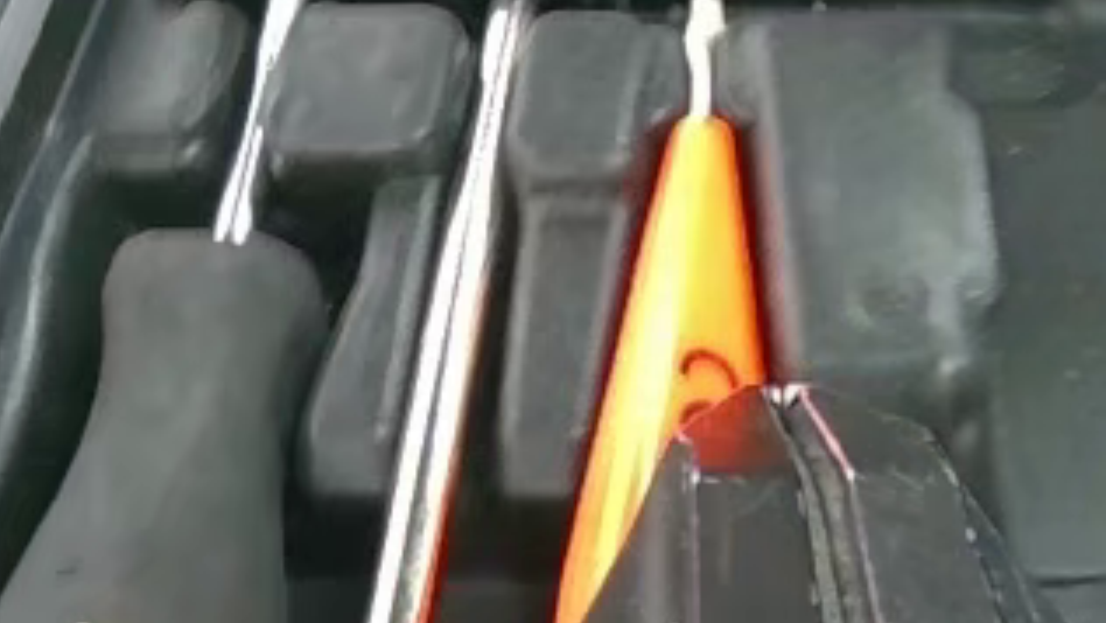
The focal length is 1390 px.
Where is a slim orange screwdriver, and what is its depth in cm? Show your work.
Position in the image: (691, 344)
Edge pixels: (621, 324), (761, 356)
Size in pixels = √((761 - 621)² + (356 - 324)²) = 144 px
True size ≈ 1.2 cm
Distance = focal length · true size / size in pixels = 1390 · 1.2 / 144 = 11.6 cm
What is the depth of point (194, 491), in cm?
10.1
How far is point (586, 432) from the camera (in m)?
0.111
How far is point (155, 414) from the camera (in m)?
0.104
